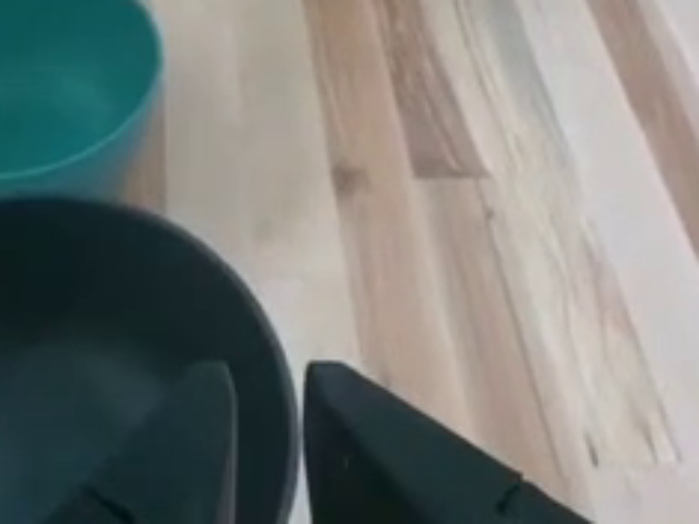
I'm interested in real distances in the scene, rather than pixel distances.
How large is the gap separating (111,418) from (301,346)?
14.5 centimetres

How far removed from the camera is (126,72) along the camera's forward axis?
0.48m

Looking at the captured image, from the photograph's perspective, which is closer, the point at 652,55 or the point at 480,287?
the point at 480,287

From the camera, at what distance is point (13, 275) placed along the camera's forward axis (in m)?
0.31

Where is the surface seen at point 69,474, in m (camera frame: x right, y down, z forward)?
(-0.094, 0.071, 0.314)

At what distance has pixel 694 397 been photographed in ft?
1.55

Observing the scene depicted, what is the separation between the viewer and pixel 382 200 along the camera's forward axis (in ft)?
1.69

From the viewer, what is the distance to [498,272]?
19.58 inches

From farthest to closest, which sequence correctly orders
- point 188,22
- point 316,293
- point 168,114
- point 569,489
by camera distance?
point 188,22
point 168,114
point 316,293
point 569,489

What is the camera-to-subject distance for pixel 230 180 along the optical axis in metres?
0.51

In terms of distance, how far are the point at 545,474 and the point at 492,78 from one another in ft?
0.79

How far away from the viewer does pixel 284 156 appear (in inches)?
20.63

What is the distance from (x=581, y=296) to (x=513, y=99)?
13.3 cm

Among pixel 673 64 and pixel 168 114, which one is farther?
pixel 673 64

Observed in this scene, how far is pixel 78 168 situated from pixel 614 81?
32.6 centimetres

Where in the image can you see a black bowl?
(25, 439)

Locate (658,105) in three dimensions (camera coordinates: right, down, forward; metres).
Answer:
(0.170, -0.089, 0.581)

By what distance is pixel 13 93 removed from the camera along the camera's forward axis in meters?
0.50
